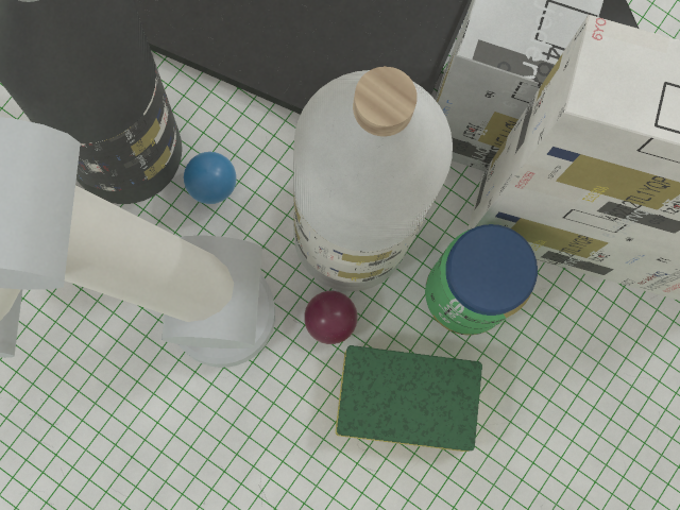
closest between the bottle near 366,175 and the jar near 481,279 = bottle
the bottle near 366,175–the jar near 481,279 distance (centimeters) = 18.1
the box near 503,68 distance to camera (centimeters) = 62.1
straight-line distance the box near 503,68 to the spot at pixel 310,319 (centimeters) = 23.7
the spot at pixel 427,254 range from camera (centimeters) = 79.4
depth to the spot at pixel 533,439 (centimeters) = 77.0
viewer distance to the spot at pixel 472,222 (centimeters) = 78.0
